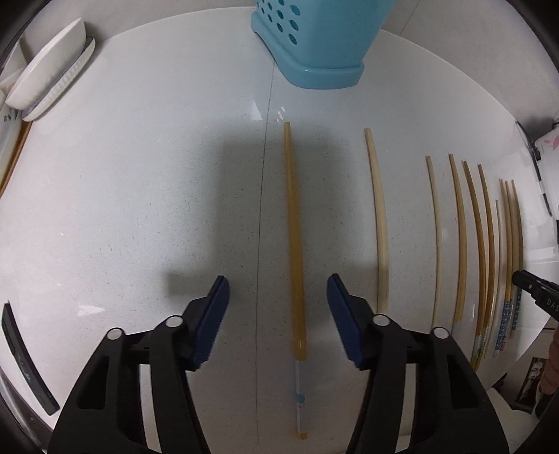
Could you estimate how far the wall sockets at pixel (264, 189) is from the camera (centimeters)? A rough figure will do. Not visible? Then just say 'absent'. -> absent
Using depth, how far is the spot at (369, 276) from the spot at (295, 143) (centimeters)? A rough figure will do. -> 11 centimeters
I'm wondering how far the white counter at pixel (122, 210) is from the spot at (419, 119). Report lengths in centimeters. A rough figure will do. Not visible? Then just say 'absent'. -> 28 centimeters
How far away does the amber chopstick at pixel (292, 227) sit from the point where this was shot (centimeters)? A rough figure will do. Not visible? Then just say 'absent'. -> 14 centimeters
